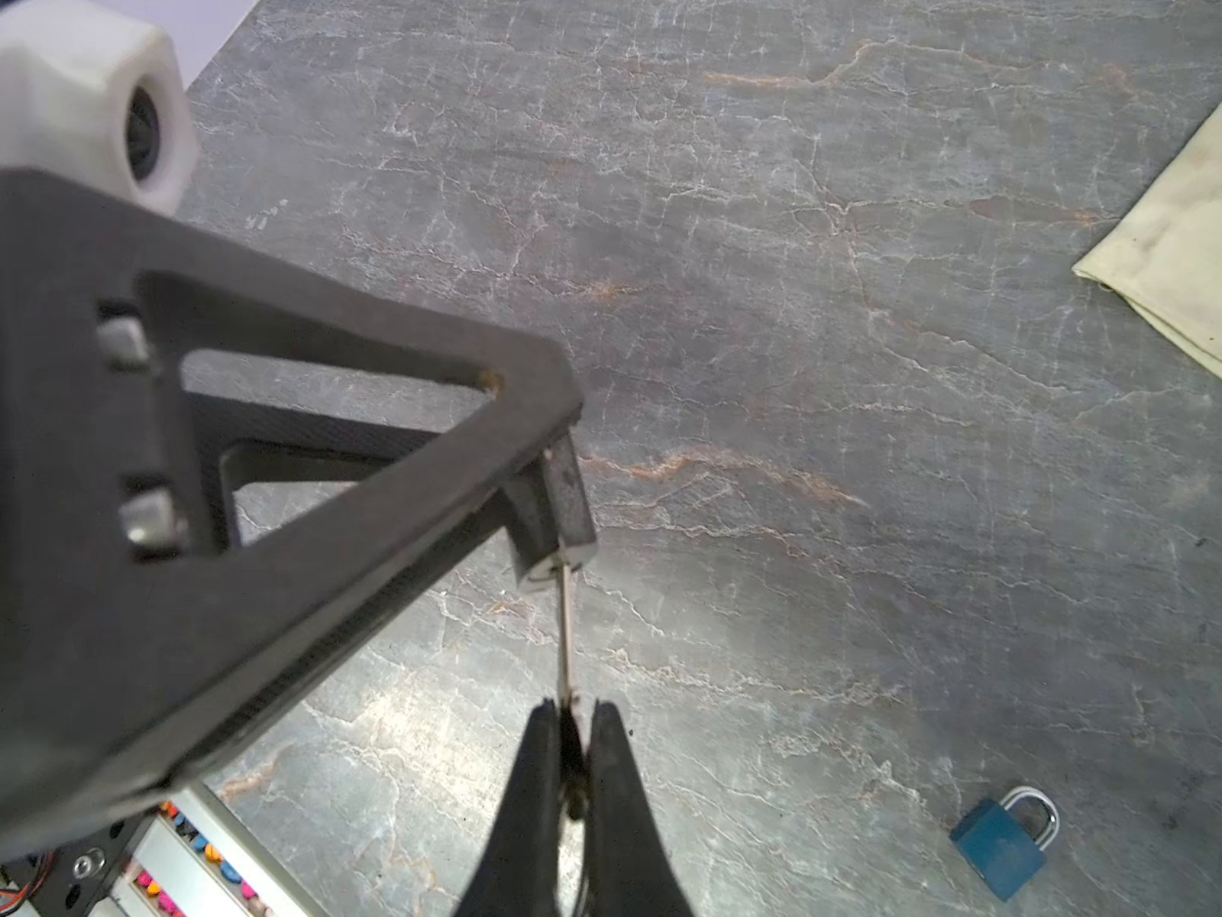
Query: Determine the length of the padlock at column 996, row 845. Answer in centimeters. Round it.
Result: It measures roughly 5 cm.
